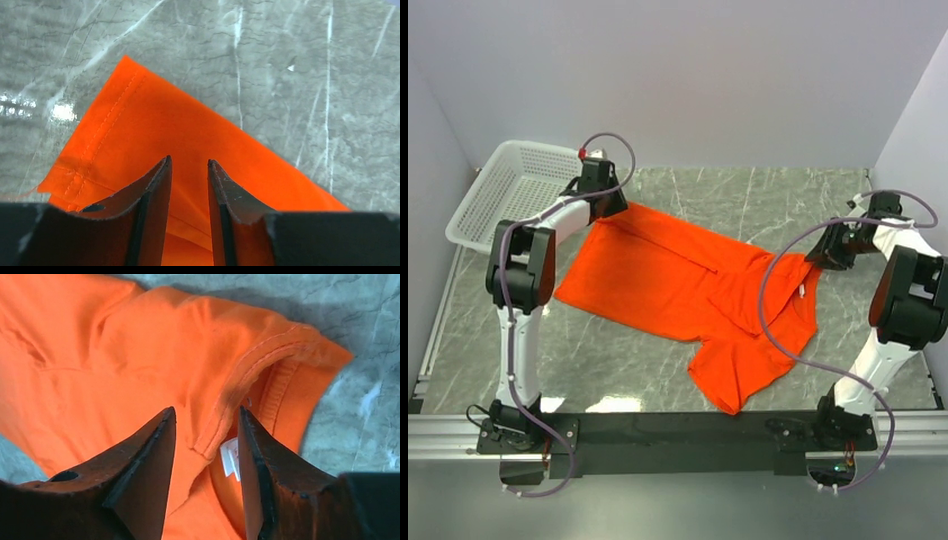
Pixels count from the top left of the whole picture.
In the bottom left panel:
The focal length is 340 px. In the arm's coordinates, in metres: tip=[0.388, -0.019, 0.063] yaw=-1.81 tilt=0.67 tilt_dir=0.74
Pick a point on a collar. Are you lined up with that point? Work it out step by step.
Collar: pixel (279, 354)
Where the gripper would land if lowered straight down: (220, 403)
Error right in the image: about 0.025 m
Error up in the image: about 0.030 m
Image right, in the arm's axes = (cos(yaw), sin(yaw)) = (cos(-1.81), sin(-1.81)) = (-0.237, -0.972)
Image up, in the arm's axes = (-sin(yaw), cos(yaw)) = (0.972, -0.237)
Move = error right * image right + error up * image up = 0.025 * (-0.237, -0.972) + 0.030 * (0.972, -0.237) = (0.023, -0.031) m
Target = tip + move = (0.388, -0.019) + (0.023, -0.031) = (0.411, -0.050) m
Length of the move = sqrt(0.023^2 + (-0.031)^2) = 0.039 m
Lined up (within 0.02 m)? 0.039 >= 0.02, so no
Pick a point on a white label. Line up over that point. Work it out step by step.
White label: pixel (230, 457)
Where the gripper would land if lowered straight down: (220, 403)
Error right in the image: about -0.006 m (measured in the arm's xy plane; from this camera angle, the point appears right of the landing spot)
Error up in the image: about -0.052 m
Image right, in the arm's axes = (cos(yaw), sin(yaw)) = (cos(-1.81), sin(-1.81)) = (-0.237, -0.972)
Image up, in the arm's axes = (-sin(yaw), cos(yaw)) = (0.972, -0.237)
Move = error right * image right + error up * image up = -0.006 * (-0.237, -0.972) + (-0.052) * (0.972, -0.237) = (-0.049, 0.018) m
Target = tip + move = (0.388, -0.019) + (-0.049, 0.018) = (0.339, -0.001) m
Length of the move = sqrt((-0.049)^2 + 0.018^2) = 0.052 m
Lined up before moving (within 0.02 m)? 0.052 >= 0.02, so no
